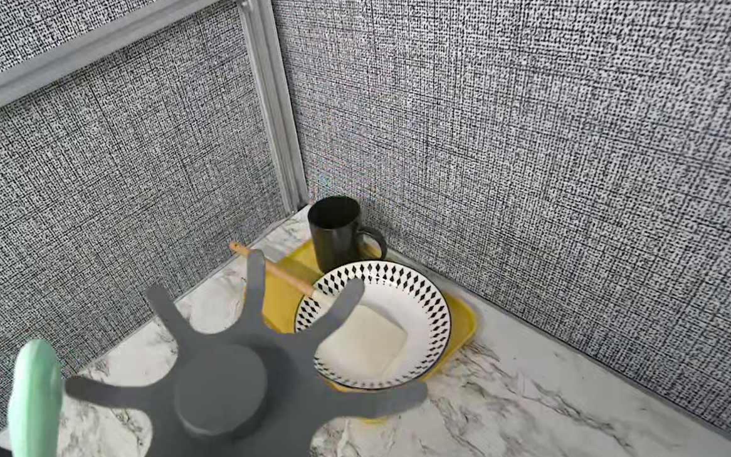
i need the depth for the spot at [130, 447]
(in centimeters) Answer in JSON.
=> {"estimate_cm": 50.4}
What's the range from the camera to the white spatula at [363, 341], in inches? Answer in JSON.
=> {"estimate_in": 23.7}
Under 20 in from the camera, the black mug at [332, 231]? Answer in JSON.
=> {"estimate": false}
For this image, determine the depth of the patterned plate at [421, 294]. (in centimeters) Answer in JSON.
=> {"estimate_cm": 63.4}
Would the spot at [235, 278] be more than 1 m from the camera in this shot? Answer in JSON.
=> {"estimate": false}
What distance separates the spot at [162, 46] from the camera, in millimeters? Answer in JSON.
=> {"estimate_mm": 600}
